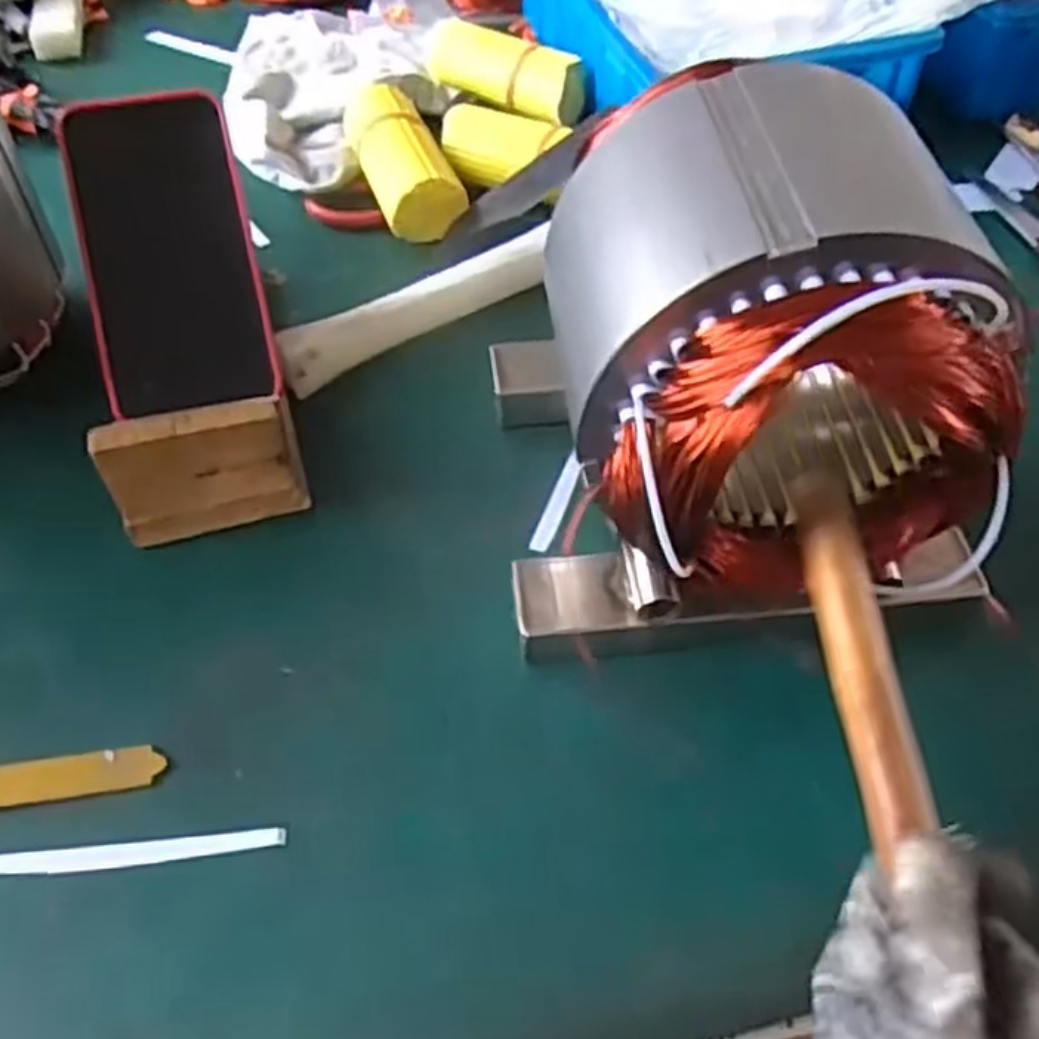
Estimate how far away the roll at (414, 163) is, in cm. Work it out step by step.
Endpoints: (356, 91), (443, 237)
Real size: about 10.8 cm
Size in the image = sqrt((443 - 356)^2 + (237 - 91)^2) = 170 px
Focal length: about 960 px
Depth = focal length * real size / size in the image = 960 * 10.8 / 170 = 61.0 cm
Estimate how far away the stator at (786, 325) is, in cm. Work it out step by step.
Endpoints: (776, 62), (776, 592)
Real size: about 19.6 cm
Size in the image = 592 - 62 = 530 px
Depth = focal length * real size / size in the image = 960 * 19.6 / 530 = 35.5 cm
